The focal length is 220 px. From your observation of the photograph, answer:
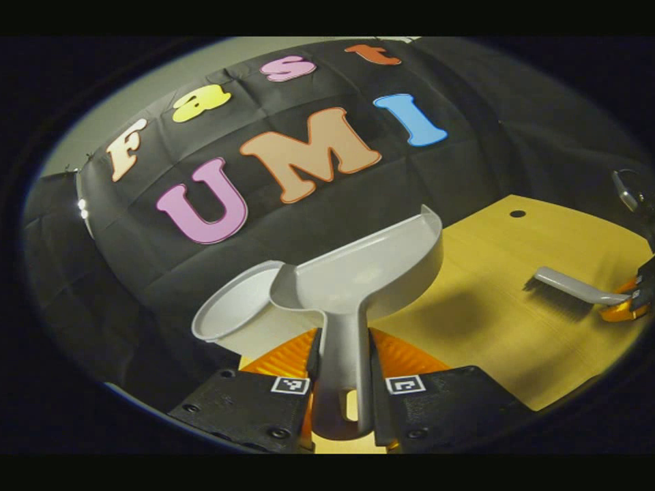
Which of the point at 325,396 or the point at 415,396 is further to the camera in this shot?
the point at 325,396

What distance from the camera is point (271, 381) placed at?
6.6cm

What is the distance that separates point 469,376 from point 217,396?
0.10 m

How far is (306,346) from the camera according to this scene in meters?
0.10

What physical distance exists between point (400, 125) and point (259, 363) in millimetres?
688

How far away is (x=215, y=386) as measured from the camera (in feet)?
0.19

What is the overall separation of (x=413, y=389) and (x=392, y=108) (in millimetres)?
694

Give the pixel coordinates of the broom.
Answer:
[574,288]

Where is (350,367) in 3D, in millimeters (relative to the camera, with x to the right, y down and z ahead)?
(10, 70, 95)

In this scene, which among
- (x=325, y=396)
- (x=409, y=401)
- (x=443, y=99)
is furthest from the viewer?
(x=443, y=99)

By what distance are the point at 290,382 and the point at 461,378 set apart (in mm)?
66

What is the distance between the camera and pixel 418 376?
6.4 cm

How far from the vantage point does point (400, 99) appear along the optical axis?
1.574 ft

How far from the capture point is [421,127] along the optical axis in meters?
0.53

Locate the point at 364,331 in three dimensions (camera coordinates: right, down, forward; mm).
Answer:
(19, 53, 108)

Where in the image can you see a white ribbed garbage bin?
[237,310]

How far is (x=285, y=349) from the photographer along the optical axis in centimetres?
10.0

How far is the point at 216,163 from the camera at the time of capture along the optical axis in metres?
0.51

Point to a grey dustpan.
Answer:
[374, 266]

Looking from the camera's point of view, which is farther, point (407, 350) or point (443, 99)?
point (443, 99)
